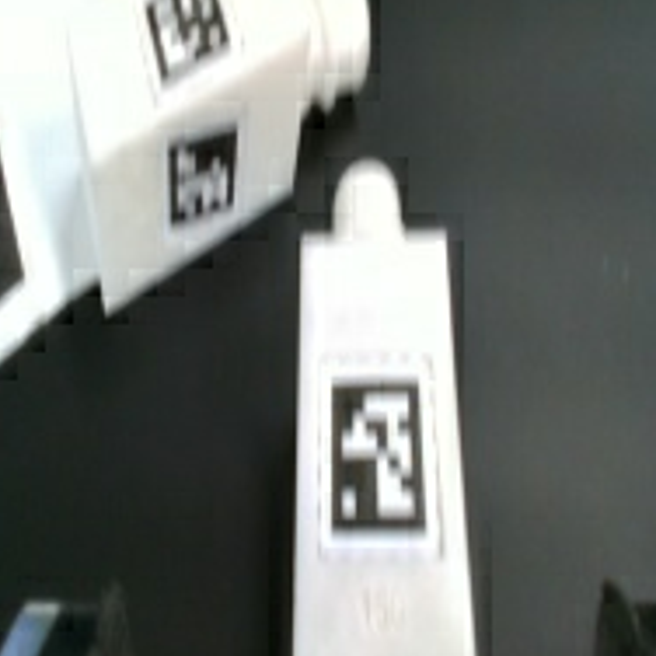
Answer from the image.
Please compute the straight-line distance between the white stool leg seen at (371, 451) and pixel (549, 500).
=> 2.4 inches
Please compute the straight-line distance between pixel (626, 179) and pixel (497, 186).
=> 1.6 inches
Please compute the straight-line distance between pixel (396, 301) and pixel (179, 158).
=> 2.7 inches
Please compute the straight-line distance between pixel (469, 109) and pixel (647, 280).
=> 2.5 inches
Between the white stool leg seen at (371, 451) and pixel (469, 109), which is nearer the lens?
=> The white stool leg seen at (371, 451) is the nearer one.
Estimate how far from the lens pixel (497, 186) is.
=> That's 7.1 inches.
